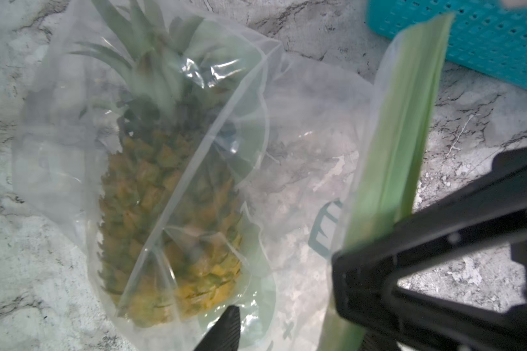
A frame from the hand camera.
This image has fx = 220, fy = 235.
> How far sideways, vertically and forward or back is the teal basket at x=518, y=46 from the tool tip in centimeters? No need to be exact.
Right by 18 cm; up by 11 cm; forward by 15 cm.
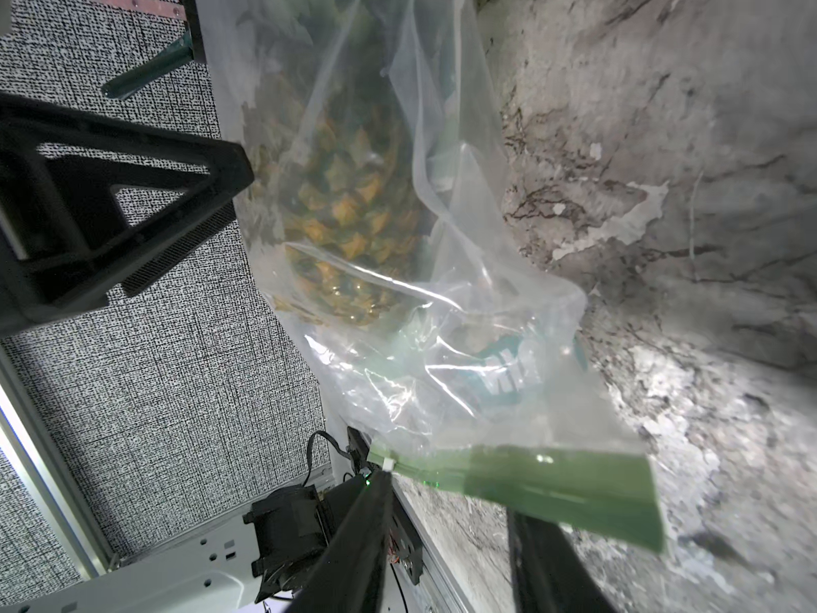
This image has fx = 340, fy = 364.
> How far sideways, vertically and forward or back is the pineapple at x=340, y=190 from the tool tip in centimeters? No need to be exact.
Left by 5 cm; up by 6 cm; forward by 8 cm.
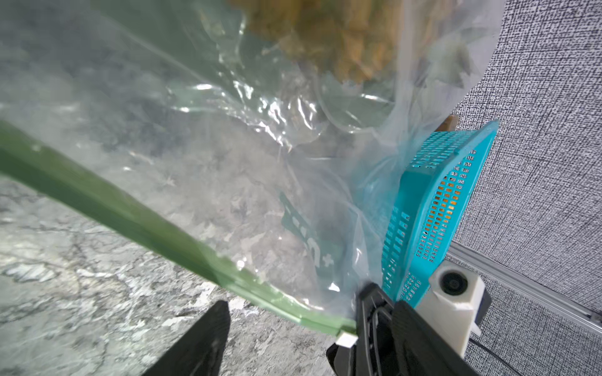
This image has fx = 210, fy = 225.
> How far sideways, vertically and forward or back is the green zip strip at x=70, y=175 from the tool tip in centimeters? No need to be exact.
Left by 11 cm; up by 5 cm; forward by 3 cm.
